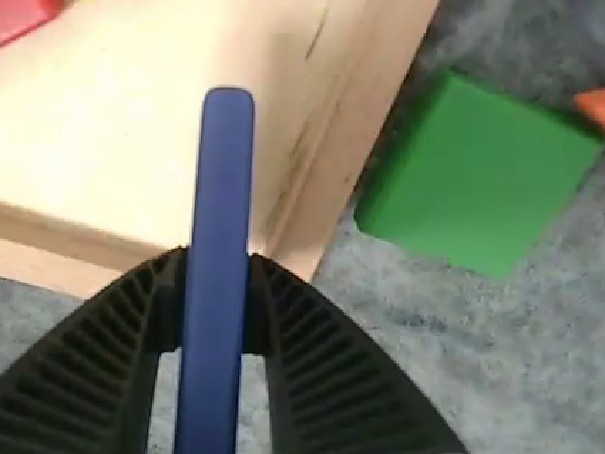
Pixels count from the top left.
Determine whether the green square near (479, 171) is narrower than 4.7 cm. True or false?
True.
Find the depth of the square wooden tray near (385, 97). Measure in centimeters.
12.0 cm.
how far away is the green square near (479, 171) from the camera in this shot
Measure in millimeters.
126 mm.
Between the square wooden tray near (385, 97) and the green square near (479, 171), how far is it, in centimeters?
2.4 cm.
